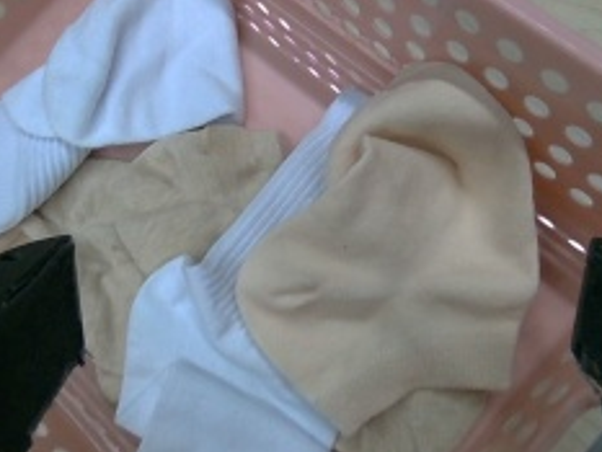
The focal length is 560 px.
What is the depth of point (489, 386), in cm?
18.6
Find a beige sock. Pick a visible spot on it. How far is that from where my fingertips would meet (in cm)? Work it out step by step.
Where the fingertips would meet: pixel (322, 256), depth ≈ 11.2 cm
Beige sock: pixel (386, 285), depth ≈ 18.9 cm
Ahead = object depth − fingertip depth = 18.9 − 11.2 = 7.7 cm
Right of the fingertips ≈ 2.8 cm
Down from the fingertips ≈ 1.4 cm
Distance = √(ahead² + right² + down²) = √(7.7² + 2.8² + 1.4²) = 8.3 cm
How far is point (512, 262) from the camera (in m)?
0.184
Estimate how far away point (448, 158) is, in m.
0.195
